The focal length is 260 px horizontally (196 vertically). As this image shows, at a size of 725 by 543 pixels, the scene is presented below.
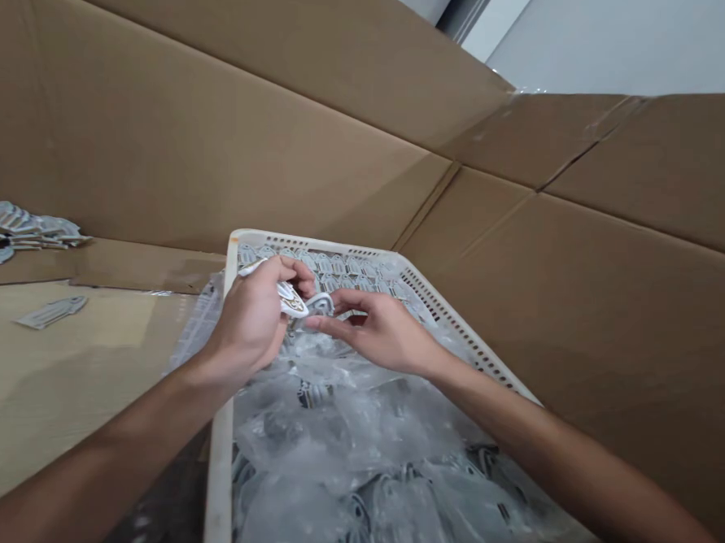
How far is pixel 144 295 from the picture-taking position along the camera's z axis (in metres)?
0.408

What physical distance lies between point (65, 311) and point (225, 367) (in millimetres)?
372

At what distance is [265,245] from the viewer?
1.701 feet

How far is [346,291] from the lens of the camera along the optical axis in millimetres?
262

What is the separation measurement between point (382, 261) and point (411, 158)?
1.063 ft

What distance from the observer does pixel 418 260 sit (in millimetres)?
729

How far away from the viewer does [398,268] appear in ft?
2.186

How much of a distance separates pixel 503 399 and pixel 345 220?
561 millimetres

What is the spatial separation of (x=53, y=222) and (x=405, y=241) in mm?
726

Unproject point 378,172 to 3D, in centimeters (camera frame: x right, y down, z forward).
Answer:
(3.5, -31.1, 62.2)

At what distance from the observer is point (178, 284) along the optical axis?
45.6cm

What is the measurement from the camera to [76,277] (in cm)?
37.8

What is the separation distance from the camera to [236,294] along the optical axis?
0.176 meters

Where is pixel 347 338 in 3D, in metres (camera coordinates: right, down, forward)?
(-0.015, 0.083, 0.238)

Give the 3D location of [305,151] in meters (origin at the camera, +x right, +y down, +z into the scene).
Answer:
(-0.134, -0.370, 0.595)

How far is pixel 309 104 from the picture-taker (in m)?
0.574

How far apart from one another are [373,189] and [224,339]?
588mm

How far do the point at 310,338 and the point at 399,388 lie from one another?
0.517 ft
